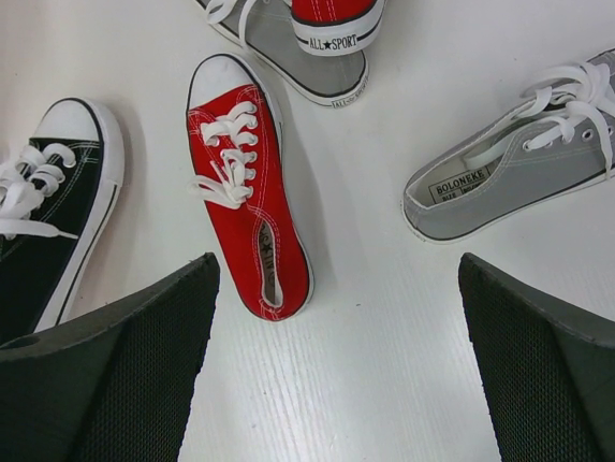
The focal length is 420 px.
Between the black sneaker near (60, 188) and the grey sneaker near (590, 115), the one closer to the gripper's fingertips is the grey sneaker.
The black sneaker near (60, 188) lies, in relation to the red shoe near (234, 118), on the left side of it in the image.
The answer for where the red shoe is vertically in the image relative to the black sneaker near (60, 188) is up.
